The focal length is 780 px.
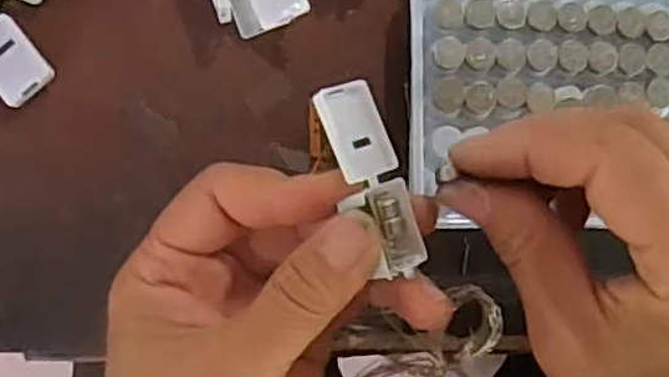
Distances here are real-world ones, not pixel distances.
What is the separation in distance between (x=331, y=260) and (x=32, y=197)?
12.6 centimetres

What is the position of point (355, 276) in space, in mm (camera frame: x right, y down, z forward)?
(6, 24, 213)

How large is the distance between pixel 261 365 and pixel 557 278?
0.09 meters

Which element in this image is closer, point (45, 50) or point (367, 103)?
point (367, 103)

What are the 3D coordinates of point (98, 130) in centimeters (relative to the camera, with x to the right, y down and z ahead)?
(-8.4, -2.0, 28.3)

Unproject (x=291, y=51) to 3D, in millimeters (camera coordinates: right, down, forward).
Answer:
(-16, -51, 296)

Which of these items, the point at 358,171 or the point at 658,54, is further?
the point at 658,54

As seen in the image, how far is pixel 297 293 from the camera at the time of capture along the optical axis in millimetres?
213

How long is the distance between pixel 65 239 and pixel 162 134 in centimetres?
5.1

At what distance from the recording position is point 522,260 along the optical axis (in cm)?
22.0

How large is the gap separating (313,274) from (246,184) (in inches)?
1.39

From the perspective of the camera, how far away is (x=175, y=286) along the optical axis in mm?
232

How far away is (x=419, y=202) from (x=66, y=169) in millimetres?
131

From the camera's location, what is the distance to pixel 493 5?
28.5 cm

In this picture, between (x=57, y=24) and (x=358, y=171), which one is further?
(x=57, y=24)

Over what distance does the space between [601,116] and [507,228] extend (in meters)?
0.04

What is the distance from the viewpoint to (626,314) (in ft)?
0.67

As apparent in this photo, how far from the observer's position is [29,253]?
0.28 metres

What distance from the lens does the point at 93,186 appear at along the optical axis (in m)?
0.28

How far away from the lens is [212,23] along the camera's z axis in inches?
11.44

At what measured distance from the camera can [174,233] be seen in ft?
0.77
